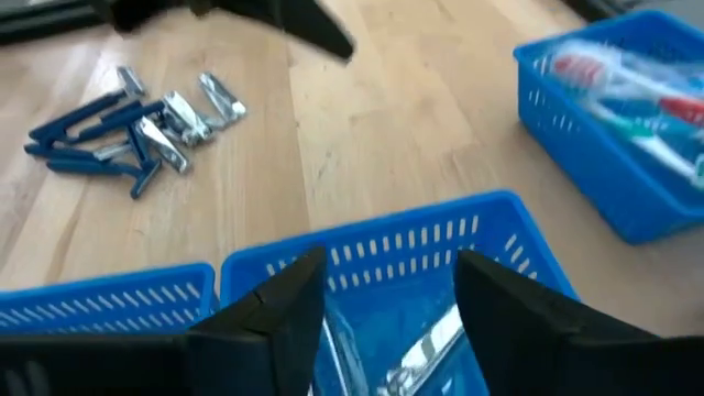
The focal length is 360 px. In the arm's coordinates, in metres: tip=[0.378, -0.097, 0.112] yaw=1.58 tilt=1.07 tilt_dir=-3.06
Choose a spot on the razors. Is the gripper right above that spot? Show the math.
Razors: pixel (114, 121)
Spot straight below the gripper: (401, 362)
Offset right in the picture ≈ -0.253 m
Offset up in the picture ≈ 0.219 m
Picture right, in the arm's axes = (cos(yaw), sin(yaw)) = (cos(1.58), sin(1.58)) = (-0.009, 1.000)
Picture up, in the arm's axes = (-sin(yaw), cos(yaw)) = (-1.000, -0.009)
Move = offset right × picture right + offset up × picture up = -0.253 × (-0.009, 1.000) + 0.219 × (-1.000, -0.009) = (-0.217, -0.255) m
Target = tip + move = (0.378, -0.097) + (-0.217, -0.255) = (0.161, -0.352) m
Distance to move = √((-0.217)² + (-0.255)²) = 0.335 m
Lined up (within 0.02 m)? 0.335 ≥ 0.02, so no
